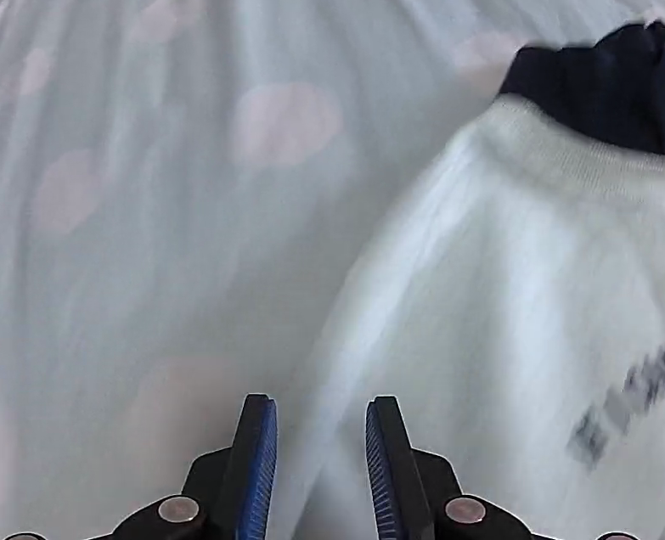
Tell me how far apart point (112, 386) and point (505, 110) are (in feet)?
0.844

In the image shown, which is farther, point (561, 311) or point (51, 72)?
point (51, 72)

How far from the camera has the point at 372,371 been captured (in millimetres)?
229

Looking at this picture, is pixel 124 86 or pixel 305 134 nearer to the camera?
pixel 305 134

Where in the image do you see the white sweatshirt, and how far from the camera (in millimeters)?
[572,312], 224 millimeters

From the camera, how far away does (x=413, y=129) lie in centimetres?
28.3

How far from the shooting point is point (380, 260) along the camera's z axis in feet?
0.822

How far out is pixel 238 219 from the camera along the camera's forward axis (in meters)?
0.275

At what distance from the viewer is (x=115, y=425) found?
235 mm

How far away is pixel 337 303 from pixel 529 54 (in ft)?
0.601

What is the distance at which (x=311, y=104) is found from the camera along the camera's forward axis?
0.303 m

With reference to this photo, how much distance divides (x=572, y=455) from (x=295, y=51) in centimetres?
29.1

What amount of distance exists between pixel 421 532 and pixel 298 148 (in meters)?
0.247

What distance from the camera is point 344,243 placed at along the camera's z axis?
259 millimetres

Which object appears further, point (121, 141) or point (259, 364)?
point (121, 141)

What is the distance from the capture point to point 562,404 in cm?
20.7

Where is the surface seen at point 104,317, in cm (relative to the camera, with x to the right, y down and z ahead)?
(-12.4, 2.6, 26.3)

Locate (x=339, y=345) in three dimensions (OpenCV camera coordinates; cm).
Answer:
(0.3, 3.4, 23.5)

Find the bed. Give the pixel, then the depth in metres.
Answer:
(166, 208), 0.286 metres
